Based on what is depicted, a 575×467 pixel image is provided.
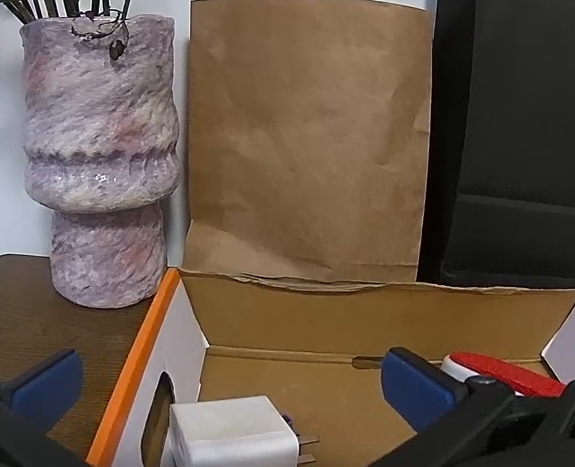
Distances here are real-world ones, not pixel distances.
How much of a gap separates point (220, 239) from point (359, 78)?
7.10 inches

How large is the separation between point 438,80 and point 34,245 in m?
0.447

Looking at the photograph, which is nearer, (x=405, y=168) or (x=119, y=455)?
(x=119, y=455)

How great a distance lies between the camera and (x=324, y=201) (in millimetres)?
377

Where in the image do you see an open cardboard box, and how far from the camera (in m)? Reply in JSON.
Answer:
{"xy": [142, 371], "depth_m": 0.213}

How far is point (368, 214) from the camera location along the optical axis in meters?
0.378

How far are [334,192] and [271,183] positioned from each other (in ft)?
0.170

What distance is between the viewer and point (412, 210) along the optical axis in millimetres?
380

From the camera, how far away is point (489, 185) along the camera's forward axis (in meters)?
0.336

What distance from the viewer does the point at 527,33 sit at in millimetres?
300

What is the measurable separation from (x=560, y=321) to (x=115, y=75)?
39.2 cm

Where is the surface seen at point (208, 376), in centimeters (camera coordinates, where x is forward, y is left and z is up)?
(30.9, 5.3, -9.8)

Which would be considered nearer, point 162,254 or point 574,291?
point 574,291

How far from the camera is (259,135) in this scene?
1.229 ft

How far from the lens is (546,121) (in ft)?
1.052

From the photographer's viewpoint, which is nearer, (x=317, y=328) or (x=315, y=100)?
(x=317, y=328)

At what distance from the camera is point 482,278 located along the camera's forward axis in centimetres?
36.1

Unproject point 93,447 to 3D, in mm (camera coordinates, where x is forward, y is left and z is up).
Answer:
(158, 73, -84)
